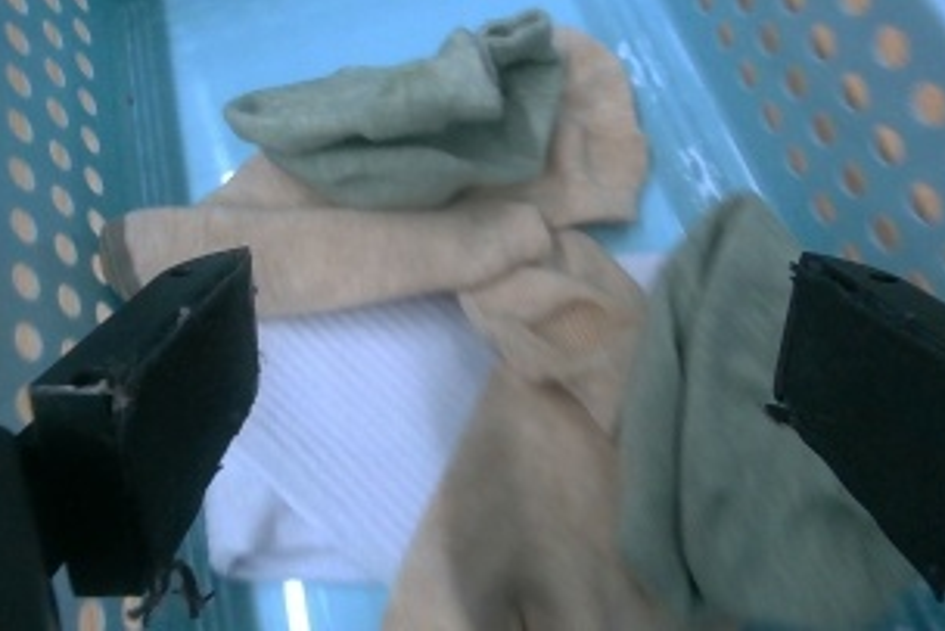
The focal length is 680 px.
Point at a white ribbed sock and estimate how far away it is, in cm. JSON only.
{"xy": [352, 430], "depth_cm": 17.1}
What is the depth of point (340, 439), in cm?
17.1
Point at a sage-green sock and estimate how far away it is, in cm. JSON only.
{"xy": [725, 477], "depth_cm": 13.1}
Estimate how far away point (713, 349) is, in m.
0.135
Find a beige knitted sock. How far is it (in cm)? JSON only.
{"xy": [539, 337], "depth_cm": 15.9}
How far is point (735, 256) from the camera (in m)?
0.142
